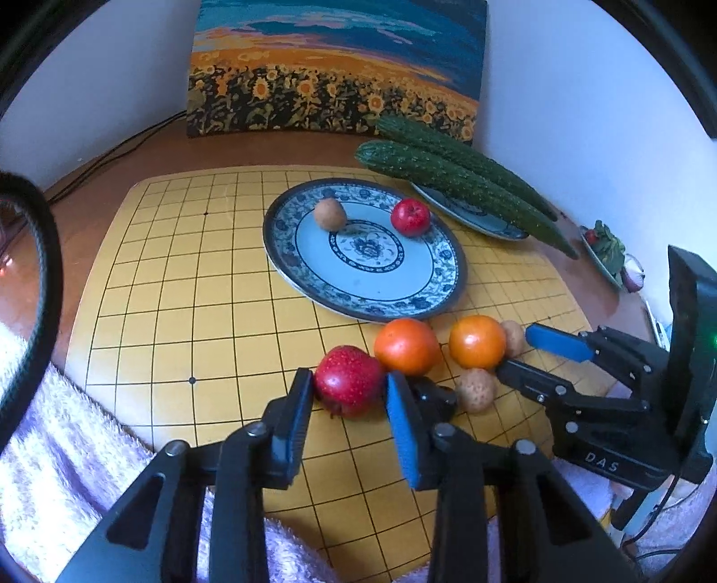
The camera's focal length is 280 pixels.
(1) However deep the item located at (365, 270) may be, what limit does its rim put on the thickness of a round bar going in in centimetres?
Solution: 14
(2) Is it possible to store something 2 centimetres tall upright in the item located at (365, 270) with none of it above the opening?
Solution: No
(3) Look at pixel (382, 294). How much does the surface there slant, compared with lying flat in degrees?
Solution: 5
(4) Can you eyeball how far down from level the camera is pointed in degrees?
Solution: 48
